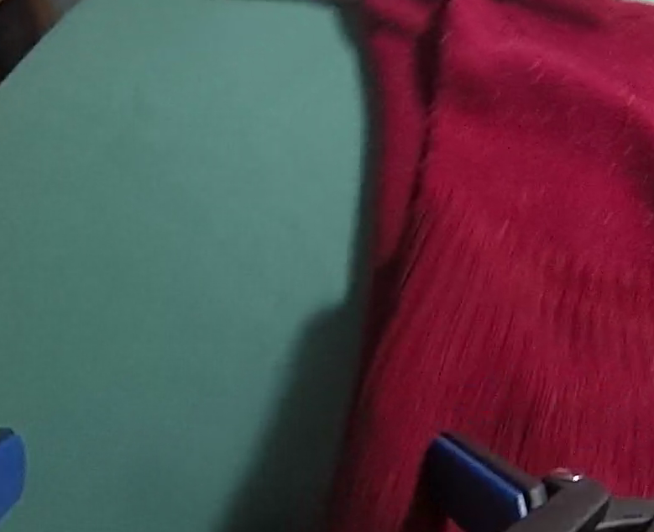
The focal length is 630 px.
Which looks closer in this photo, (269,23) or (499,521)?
(499,521)

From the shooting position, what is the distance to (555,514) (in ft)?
0.286

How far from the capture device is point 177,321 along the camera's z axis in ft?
0.738

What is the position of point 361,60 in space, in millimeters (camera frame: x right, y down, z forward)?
(21, -113, 334)

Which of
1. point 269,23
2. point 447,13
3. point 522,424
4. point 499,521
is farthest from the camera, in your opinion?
point 269,23

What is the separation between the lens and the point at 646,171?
0.799ft

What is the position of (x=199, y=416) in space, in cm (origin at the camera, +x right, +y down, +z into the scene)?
(-4.2, 5.0, 20.2)

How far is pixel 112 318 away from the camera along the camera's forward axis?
0.738ft

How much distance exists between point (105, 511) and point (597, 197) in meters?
0.219

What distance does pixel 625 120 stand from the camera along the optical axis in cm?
25.5

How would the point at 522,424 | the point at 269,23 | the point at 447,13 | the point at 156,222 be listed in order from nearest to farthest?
the point at 522,424 → the point at 156,222 → the point at 447,13 → the point at 269,23

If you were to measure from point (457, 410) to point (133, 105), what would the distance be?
0.765ft

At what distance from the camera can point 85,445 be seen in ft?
0.633

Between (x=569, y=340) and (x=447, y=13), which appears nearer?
(x=569, y=340)

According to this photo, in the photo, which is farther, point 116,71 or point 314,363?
point 116,71

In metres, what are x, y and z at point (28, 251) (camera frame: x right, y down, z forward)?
(-0.125, -0.007, 0.245)

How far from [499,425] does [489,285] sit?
0.142 feet

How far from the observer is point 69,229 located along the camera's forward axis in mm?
253

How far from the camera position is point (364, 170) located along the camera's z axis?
0.277 m

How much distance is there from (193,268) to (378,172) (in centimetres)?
9.3

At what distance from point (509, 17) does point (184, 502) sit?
1.014 ft

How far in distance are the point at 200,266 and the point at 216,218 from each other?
1.02 inches

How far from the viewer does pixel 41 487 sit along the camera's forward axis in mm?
181
